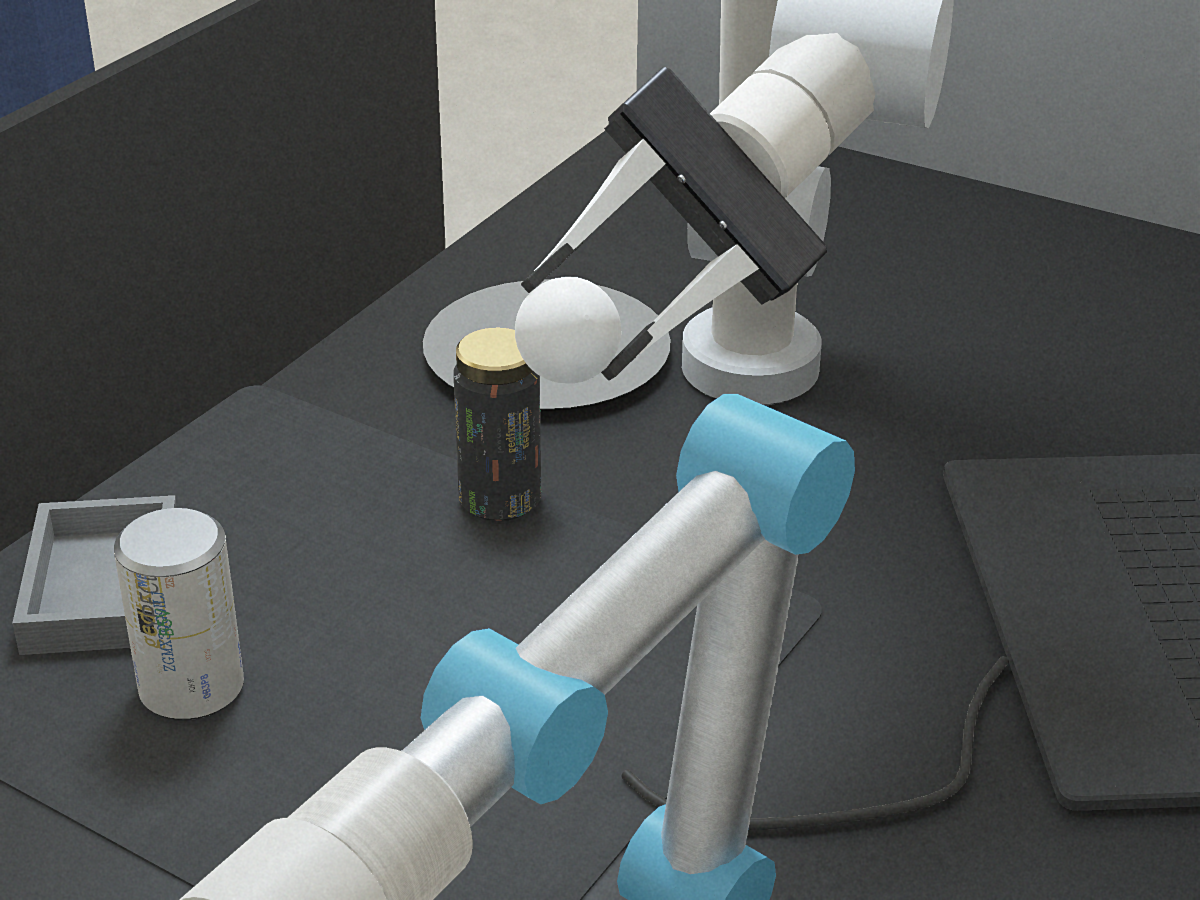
Farther one, the spot at <374, 178> or the jar at <496, 426>? Answer in a sentence.
Answer:
The farther one is the spot at <374, 178>.
What depth does the camera see the spot at <68, 496> at? Answer in a sentence.
Answer:
It's 176.6 cm away.
What's the distance to the spot at <816, 225> from the camera position? Answer in a sentence.
Answer:
That's 143.1 cm.
Need to know the nearer one: the ball at <567, 330> or the can at <180, 613>. Answer in a sentence.
Answer:
The ball is closest.
What's the z-distance of the spot at <916, 65> from the camera? Answer in a sentence.
Answer:
Its depth is about 106.2 cm.
Taking depth into account, what's the distance between the ball at <567, 330> and the can at <180, 613>? Answer in a sentence.
Answer:
They're about 32.1 cm apart.
From the spot at <817, 241>, how far is the jar at <496, 426>? Answer in a sentence.
Answer:
It's about 32.8 cm.
Is the separation between the spot at <47, 790> and the camera under 64 cm? Write 1 for yes and 0 for no.
Answer:
0
